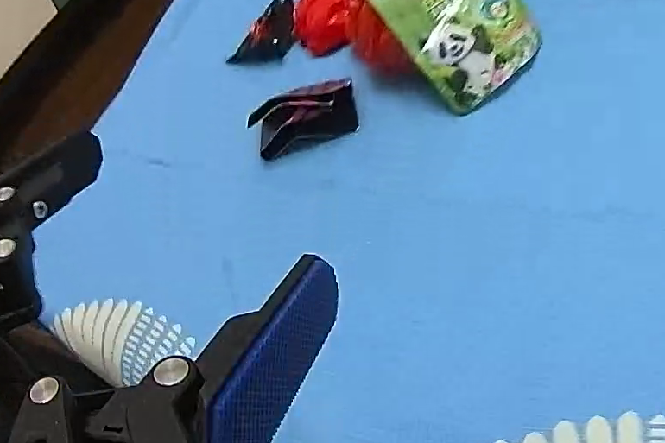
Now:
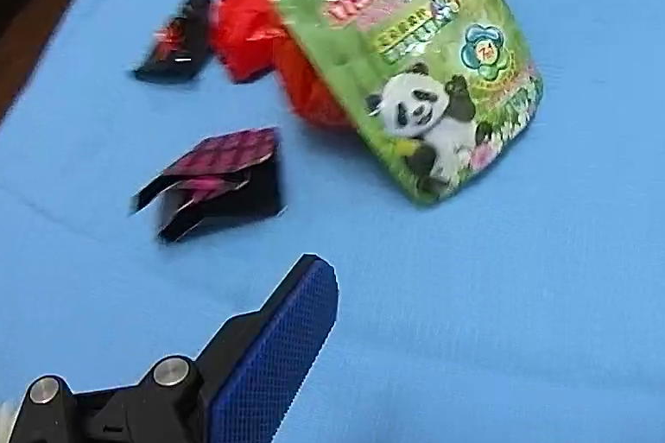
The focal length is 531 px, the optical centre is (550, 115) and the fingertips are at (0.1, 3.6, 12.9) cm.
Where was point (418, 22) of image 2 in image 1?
out of view
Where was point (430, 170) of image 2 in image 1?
[463, 87]
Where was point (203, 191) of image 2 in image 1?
[302, 109]
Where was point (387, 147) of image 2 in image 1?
[433, 72]
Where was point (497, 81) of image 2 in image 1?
[507, 28]
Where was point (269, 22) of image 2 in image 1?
[342, 7]
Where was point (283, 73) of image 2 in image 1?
[355, 39]
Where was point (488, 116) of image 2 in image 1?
[502, 50]
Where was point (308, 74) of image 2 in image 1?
[378, 26]
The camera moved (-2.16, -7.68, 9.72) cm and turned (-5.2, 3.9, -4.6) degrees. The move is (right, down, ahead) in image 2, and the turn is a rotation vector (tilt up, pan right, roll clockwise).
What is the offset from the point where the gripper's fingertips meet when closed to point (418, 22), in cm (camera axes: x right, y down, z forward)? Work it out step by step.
In image 1: out of view, so can't triangulate
Depth: about 23.3 cm
Right of the camera: about -6.0 cm
Down from the camera: about -4.2 cm
Offset = (right, down, depth) - fingertips = (-6.0, -4.2, 23.3) - (0.1, 3.6, 12.9) = (-6.1, -7.8, 10.4) cm
Between the fingers? no
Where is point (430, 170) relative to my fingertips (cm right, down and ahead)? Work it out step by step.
In image 1: (463, 87)
Lens distortion: small
Without the rotation = (463, 87) rotated by (5.2, -3.9, 4.6) degrees = (429, 29)
Disparity in y = 29 - 170 = -141 px
Pixels from centre = 29 - 115 = -86 px
Depth = (focal length * move down - pixels from centre * move ahead) / disparity = (531 * (-7.68) - (-86) * 9.72) / (-141) = (-4078.08 - (-835.92)) / (-141) = -3242.16 / (-141) = 23.0 cm
Right of the camera: about -5.3 cm
Down from the camera: about 2.5 cm
Offset = (right, down, depth) - fingertips = (-5.3, 2.5, 23.0) - (0.1, 3.6, 12.9) = (-5.4, -1.1, 10.1) cm
Between the fingers? no
